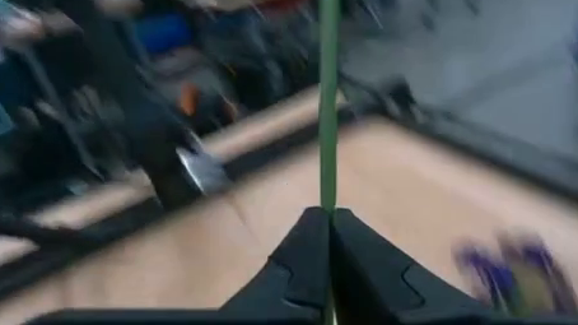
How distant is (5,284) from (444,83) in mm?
2517

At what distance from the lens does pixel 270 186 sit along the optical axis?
629 millimetres

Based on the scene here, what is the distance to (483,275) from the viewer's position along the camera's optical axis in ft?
1.281

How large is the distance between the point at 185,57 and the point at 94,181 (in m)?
1.623

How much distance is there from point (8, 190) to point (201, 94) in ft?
4.798

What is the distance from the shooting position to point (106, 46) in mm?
541

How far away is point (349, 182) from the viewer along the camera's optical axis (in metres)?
0.591

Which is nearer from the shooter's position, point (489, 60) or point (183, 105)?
point (183, 105)

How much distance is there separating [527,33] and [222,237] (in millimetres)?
3155

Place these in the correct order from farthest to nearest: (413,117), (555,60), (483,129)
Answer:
(555,60) > (483,129) > (413,117)

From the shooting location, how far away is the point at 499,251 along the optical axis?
16.93 inches

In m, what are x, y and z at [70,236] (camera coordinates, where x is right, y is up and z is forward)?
(-0.297, -0.100, 0.556)

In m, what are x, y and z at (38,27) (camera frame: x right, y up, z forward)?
(-1.387, 0.749, 2.230)

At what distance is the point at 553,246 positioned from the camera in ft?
1.380

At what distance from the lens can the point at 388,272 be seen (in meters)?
0.070

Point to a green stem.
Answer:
[327,72]

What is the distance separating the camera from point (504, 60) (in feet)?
8.647

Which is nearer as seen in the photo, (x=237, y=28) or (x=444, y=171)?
(x=444, y=171)
